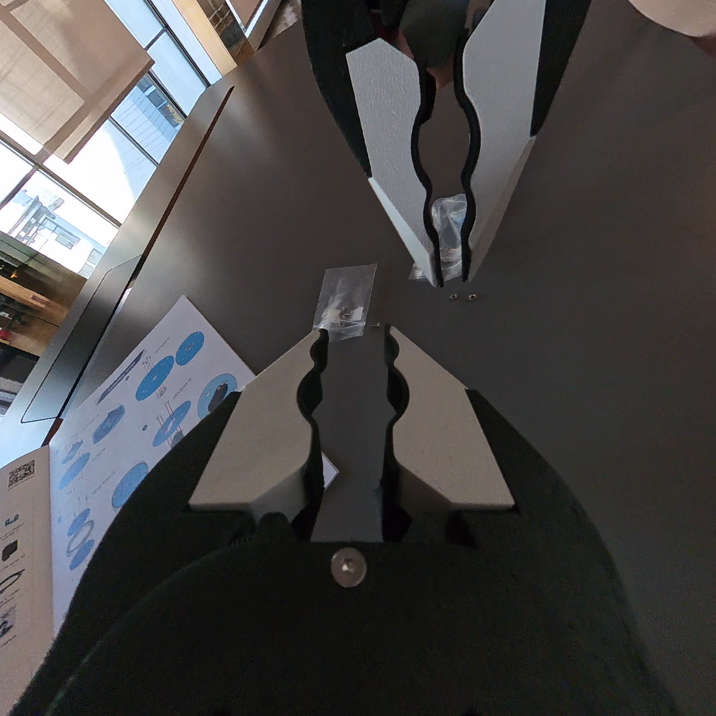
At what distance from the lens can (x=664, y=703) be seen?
4.1 cm

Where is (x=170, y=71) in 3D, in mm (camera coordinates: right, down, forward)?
(-2836, -4341, 4556)

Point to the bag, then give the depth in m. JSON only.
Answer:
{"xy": [449, 217], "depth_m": 0.197}

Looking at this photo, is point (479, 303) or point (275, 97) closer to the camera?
point (479, 303)

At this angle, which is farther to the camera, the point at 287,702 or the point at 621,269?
the point at 621,269

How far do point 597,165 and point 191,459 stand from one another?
25.2 centimetres

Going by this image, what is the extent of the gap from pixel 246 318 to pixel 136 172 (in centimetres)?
496.3

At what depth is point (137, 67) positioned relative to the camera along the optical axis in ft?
12.396

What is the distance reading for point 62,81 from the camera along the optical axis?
302.7cm

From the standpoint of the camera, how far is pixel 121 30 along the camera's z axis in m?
3.676

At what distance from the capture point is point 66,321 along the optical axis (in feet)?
1.554

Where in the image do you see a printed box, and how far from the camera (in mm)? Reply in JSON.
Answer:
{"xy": [23, 542], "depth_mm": 242}

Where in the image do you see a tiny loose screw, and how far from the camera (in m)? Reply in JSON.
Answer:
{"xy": [375, 325], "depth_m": 0.198}

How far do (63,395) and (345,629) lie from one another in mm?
467

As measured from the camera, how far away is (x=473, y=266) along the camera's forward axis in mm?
152

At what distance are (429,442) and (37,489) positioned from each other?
384 mm

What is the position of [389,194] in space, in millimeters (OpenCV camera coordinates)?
(14, -73, 135)

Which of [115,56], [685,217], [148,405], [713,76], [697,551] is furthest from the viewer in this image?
[115,56]

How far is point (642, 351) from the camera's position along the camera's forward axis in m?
0.128

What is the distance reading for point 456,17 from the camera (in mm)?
113
